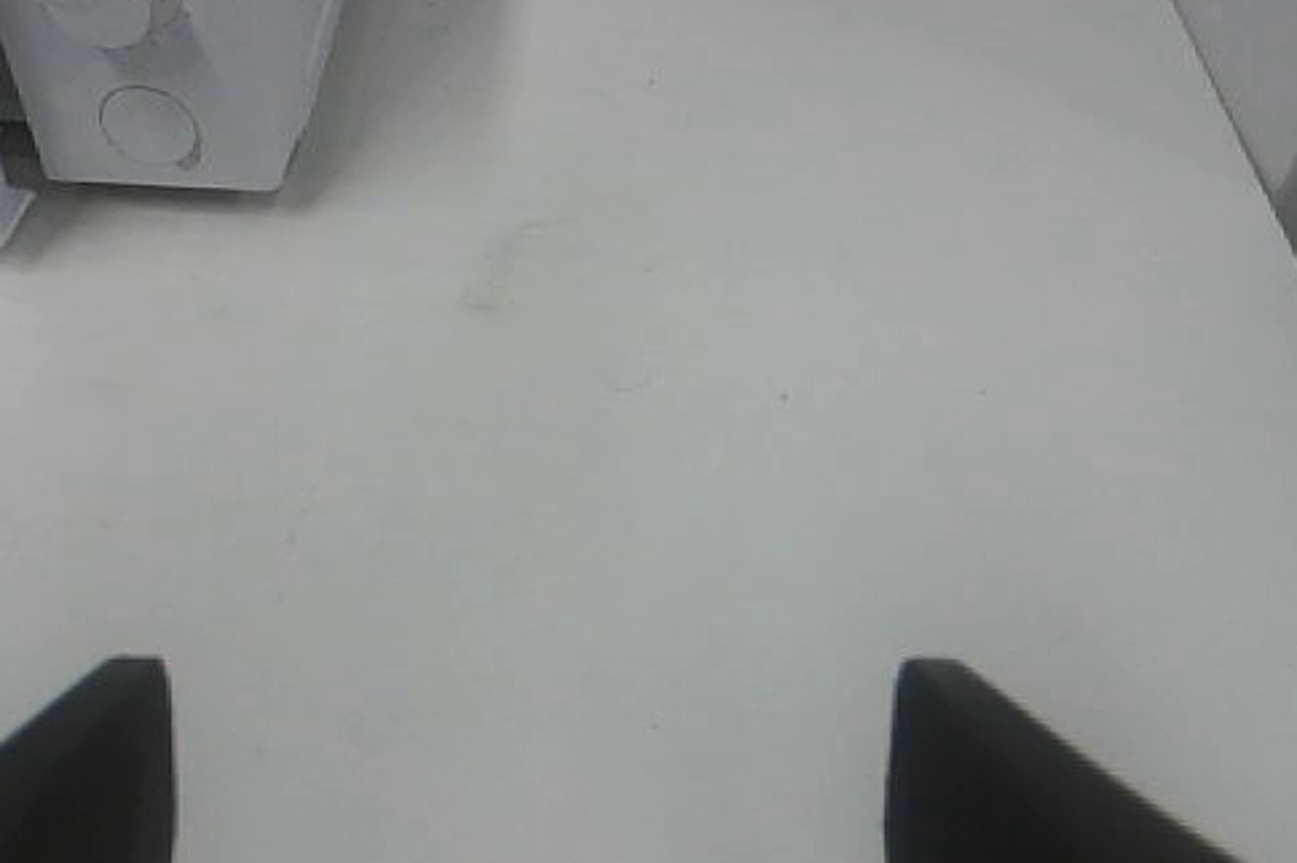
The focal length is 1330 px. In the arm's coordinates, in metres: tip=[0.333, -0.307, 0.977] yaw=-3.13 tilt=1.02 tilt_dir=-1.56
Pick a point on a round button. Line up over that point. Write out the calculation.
Round button: pixel (151, 129)
Spot straight below the gripper: below the picture
Gap right in the picture ≈ -0.136 m
Gap up in the picture ≈ 0.340 m
Picture right, in the arm's axes = (cos(yaw), sin(yaw)) = (cos(-3.13), sin(-3.13)) = (-1.000, -0.012)
Picture up, in the arm's axes = (-sin(yaw), cos(yaw)) = (0.012, -1.000)
Move = gap right × picture right + gap up × picture up = -0.136 × (-1.000, -0.012) + 0.340 × (0.012, -1.000) = (0.140, -0.338) m
Goal = tip + move = (0.333, -0.307) + (0.140, -0.338) = (0.473, -0.645) m
Distance to move = √(0.140² + (-0.338)²) = 0.366 m
Lined up before moving (within 0.02 m)? 0.366 ≥ 0.02, so no
